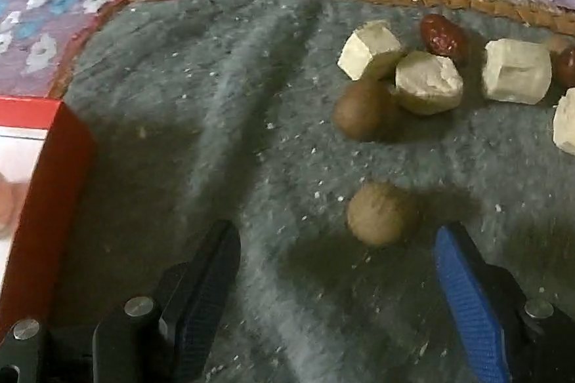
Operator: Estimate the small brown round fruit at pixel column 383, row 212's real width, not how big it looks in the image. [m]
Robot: 0.02 m
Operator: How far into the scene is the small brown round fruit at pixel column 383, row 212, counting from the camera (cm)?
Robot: 13 cm
